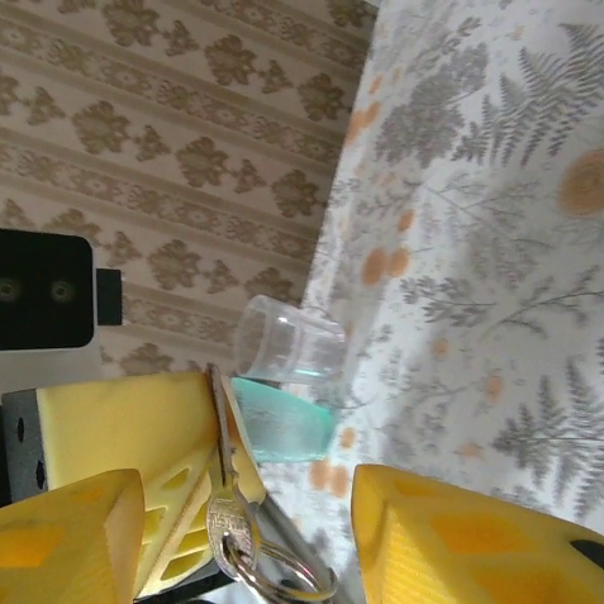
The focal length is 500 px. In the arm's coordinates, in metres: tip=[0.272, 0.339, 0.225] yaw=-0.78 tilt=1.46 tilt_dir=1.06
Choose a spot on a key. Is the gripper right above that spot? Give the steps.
Key: pixel (223, 517)
Going straight down, the gripper lands at: (248, 491)
Error right in the picture: about -0.017 m
Error up in the picture: about 0.003 m
Picture right, in the arm's axes = (cos(yaw), sin(yaw)) = (cos(-0.78), sin(-0.78)) = (0.711, -0.703)
Picture up, in the arm's axes = (-sin(yaw), cos(yaw)) = (0.703, 0.711)
Move = error right * picture right + error up * picture up = -0.017 * (0.711, -0.703) + 0.003 * (0.703, 0.711) = (-0.010, 0.014) m
Goal = tip + move = (0.272, 0.339) + (-0.010, 0.014) = (0.262, 0.353) m
Distance to move = sqrt((-0.010)^2 + 0.014^2) = 0.017 m
Lined up (within 0.02 m)? 0.017 < 0.02, so yes
